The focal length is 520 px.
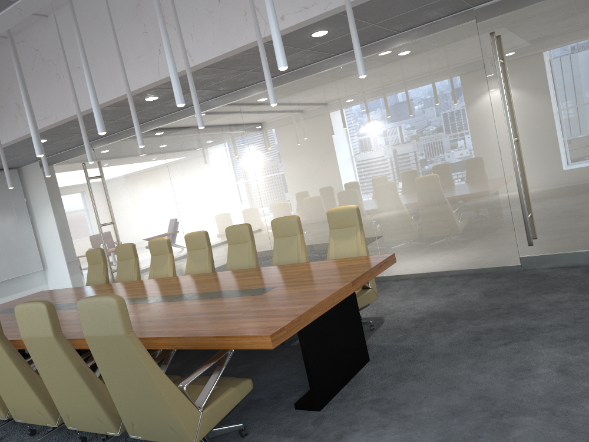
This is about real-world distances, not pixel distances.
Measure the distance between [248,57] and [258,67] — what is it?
27.9 inches

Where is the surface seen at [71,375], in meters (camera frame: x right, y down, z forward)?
(-1.64, 1.13, 3.85)

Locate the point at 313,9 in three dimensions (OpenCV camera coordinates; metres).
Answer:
(0.20, -2.24, 5.53)

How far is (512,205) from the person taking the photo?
6.94 metres

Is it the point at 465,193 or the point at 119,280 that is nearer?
the point at 465,193

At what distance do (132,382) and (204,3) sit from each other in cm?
460

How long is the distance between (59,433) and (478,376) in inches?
152

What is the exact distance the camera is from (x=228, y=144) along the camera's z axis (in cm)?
920

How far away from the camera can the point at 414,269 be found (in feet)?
25.6

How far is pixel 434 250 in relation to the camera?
299 inches

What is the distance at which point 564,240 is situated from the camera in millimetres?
6690

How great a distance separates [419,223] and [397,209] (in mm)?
392

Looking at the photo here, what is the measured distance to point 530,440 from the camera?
3211 millimetres

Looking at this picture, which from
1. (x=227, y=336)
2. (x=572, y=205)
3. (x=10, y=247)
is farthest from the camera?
(x=10, y=247)

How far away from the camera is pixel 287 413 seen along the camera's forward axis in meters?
4.32

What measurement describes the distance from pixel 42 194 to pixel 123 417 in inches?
396

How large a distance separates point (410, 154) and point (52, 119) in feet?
18.1

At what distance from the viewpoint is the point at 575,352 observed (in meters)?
4.25

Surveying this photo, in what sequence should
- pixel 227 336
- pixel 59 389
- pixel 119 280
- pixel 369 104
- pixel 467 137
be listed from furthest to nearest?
pixel 119 280 > pixel 369 104 > pixel 467 137 > pixel 59 389 > pixel 227 336

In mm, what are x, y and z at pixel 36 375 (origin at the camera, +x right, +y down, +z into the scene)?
(-2136, 1282, 4344)

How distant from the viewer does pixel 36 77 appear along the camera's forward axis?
26.9 feet

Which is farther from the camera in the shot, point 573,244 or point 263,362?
point 573,244

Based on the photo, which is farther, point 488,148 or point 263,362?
point 488,148
